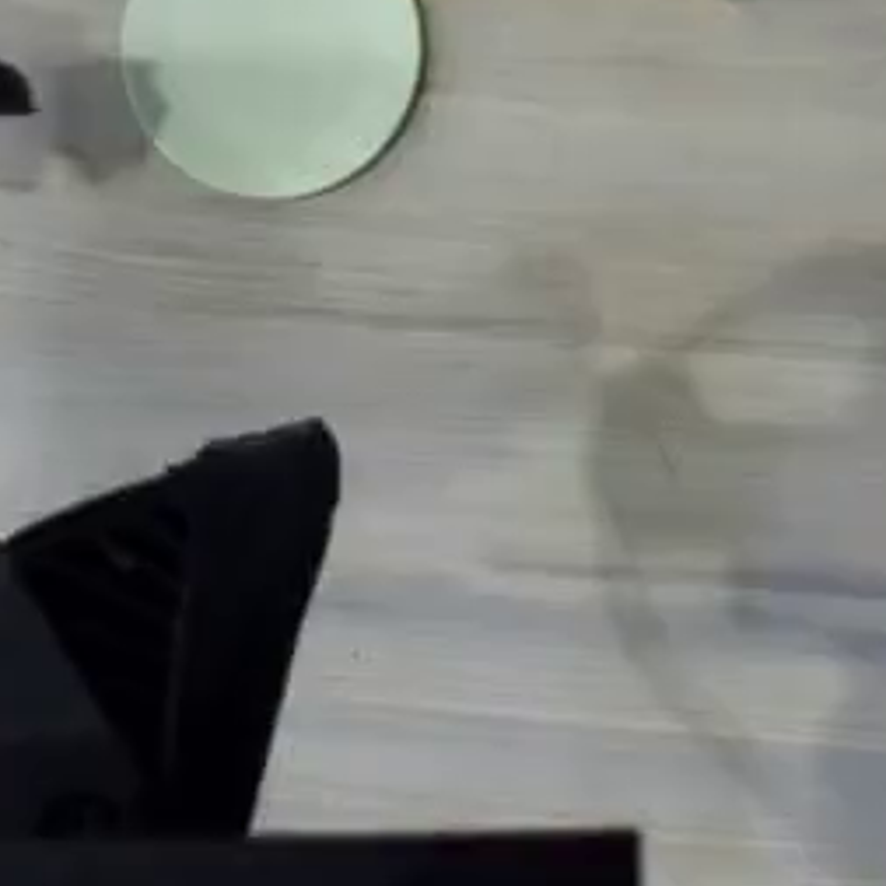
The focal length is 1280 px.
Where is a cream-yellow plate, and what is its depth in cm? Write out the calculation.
Pixel: (271, 29)
Edges: (124, 47), (421, 47)
Size in the image = 421 − 124 = 297 px
Real size ≈ 11.7 cm
Depth = focal length × real size ÷ size in the image = 1280 × 11.7 ÷ 297 = 50.4 cm
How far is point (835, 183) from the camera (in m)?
0.48
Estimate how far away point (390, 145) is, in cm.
48.9
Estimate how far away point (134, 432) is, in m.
0.50
